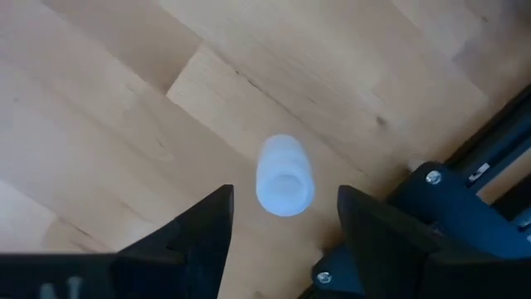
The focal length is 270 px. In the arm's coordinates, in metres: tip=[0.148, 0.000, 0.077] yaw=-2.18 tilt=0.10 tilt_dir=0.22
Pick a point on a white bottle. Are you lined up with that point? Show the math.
White bottle: pixel (284, 179)
Where the gripper would land: (289, 162)
Error right in the image ~ -0.002 m
Error up in the image ~ -0.008 m
Image right, in the arm's axes = (cos(yaw), sin(yaw)) = (cos(-2.18), sin(-2.18)) = (-0.572, -0.820)
Image up, in the arm's axes = (-sin(yaw), cos(yaw)) = (0.820, -0.572)
Move = error right * image right + error up * image up = -0.002 * (-0.572, -0.820) + (-0.008) * (0.820, -0.572) = (-0.005, 0.006) m
New position = tip + move = (0.148, 0.000) + (-0.005, 0.006) = (0.143, 0.006) m
Length of the move = sqrt((-0.005)**2 + 0.006**2) = 0.008 m
Lined up (within 0.02 m)? 0.008 < 0.02, so yes
